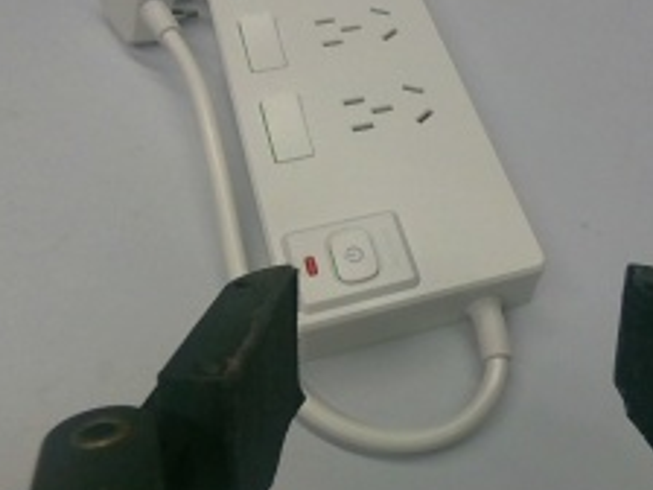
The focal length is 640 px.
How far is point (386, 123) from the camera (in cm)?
22.9
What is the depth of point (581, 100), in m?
0.275
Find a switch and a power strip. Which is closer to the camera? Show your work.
Switch: pixel (257, 30), depth ~ 24.7 cm
Power strip: pixel (395, 223), depth ~ 20.8 cm
Comparison: 20.8 < 24.7
Answer: power strip
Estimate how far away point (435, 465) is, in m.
0.198
